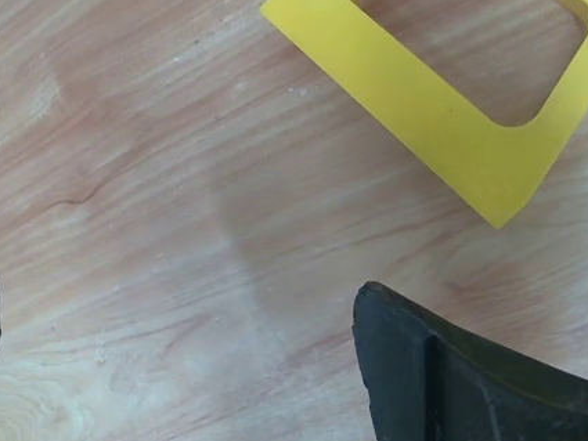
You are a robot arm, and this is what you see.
The distance from the camera to the point at (536, 230) comes out to 178mm.
The point at (437, 306) is at a depth of 187mm.
The camera depth at the point at (116, 3) is 217mm.
From where the picture was taken, the point at (133, 304) is about 221mm away.
The distance from the camera to the point at (500, 297) comes out to 182mm.
Of the point at (278, 149) and the point at (40, 302), the one with the larger depth is the point at (40, 302).
